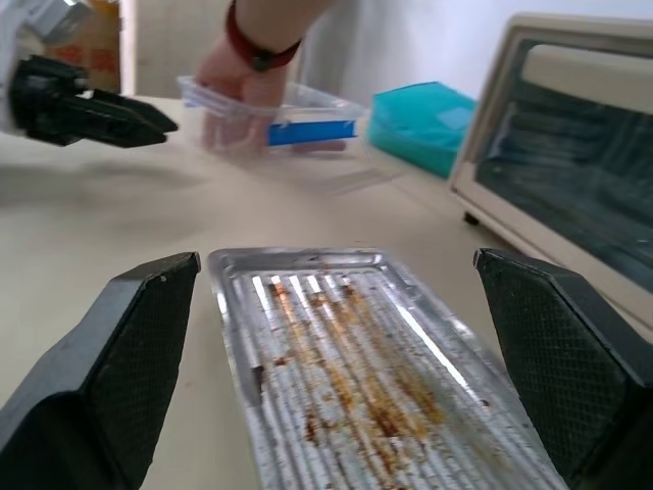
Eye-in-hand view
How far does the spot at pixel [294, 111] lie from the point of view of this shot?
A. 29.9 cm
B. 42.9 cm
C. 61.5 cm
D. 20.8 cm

B. 42.9 cm

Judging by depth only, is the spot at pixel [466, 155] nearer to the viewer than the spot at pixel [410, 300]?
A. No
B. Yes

A. No

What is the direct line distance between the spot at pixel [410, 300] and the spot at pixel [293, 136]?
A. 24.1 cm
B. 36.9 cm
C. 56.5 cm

A. 24.1 cm

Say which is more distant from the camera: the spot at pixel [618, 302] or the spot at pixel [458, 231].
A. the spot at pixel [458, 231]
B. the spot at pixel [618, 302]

A. the spot at pixel [458, 231]

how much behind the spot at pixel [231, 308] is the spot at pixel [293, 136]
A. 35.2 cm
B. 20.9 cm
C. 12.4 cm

B. 20.9 cm

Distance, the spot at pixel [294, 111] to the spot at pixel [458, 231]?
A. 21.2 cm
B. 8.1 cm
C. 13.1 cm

A. 21.2 cm

